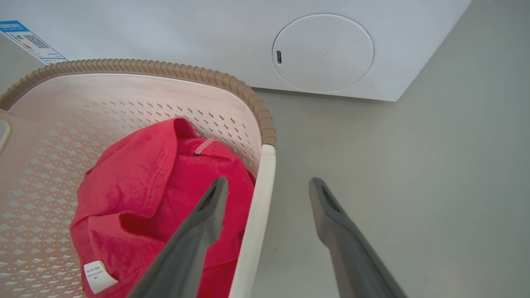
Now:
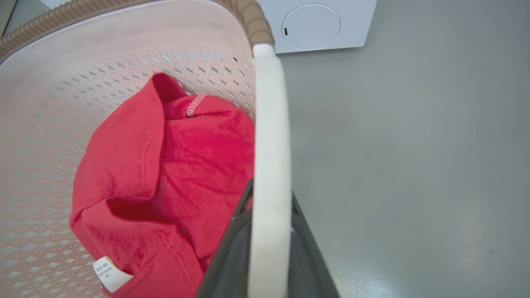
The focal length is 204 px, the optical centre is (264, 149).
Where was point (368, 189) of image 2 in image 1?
out of view
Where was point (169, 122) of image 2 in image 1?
moved
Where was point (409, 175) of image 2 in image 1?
out of view
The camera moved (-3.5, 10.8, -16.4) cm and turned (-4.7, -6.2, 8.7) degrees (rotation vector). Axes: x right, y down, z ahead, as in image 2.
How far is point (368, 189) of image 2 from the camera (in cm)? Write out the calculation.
In image 1: out of view, so can't triangulate
Depth by eye ≈ 37.4 cm
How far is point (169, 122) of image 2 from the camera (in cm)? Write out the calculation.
In image 1: it moved, so can't triangulate
Depth by eye ≈ 20.2 cm
